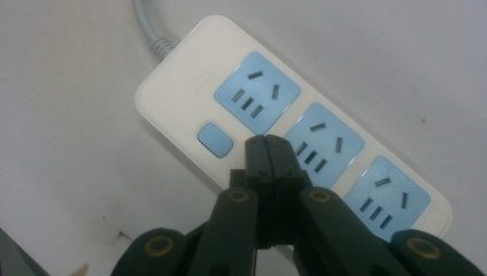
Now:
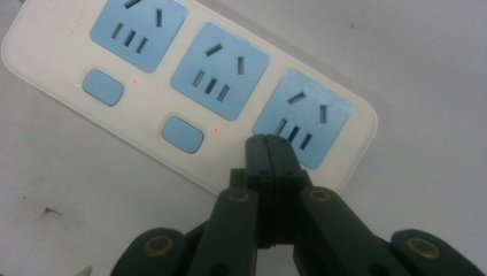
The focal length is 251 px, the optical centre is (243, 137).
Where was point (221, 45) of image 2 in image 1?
[324, 124]
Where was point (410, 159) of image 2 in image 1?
[466, 250]
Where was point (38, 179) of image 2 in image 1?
[119, 204]
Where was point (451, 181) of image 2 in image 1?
out of view
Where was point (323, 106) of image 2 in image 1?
[405, 193]
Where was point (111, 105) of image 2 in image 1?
[220, 157]
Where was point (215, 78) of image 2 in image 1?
[315, 151]
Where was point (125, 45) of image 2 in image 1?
[242, 108]
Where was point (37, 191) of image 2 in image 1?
[116, 214]
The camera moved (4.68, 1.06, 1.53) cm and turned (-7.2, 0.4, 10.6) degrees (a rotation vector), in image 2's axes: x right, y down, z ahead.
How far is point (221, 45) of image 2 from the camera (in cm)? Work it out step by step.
Match in image 1: (324, 124)
Lens distortion: small
Without the rotation = (324, 124) rotated by (7.2, -0.4, -10.6) degrees = (317, 77)
Disparity in x = 317 - 221 = 96 px
Pixels from centre = 317 - 243 = 74 px
Depth = (focal length * move right - pixels from centre * move ahead) / disparity = (251 * 4.68 - 74 * 1.53) / 96 = (1174.68 - 113.22) / 96 = 1061.46 / 96 = 11.1 cm
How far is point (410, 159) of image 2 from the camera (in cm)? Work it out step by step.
Match in image 1: (466, 250)
Lens distortion: small
Without the rotation = (466, 250) rotated by (7.2, -0.4, -10.6) degrees = (468, 173)
Disparity in x = 468 - 410 = 58 px
Pixels from centre = 468 - 243 = 225 px
Depth = (focal length * move right - pixels from centre * move ahead) / disparity = (251 * 4.68 - 225 * 1.53) / 58 = (1174.68 - 344.25) / 58 = 830.43 / 58 = 14.3 cm
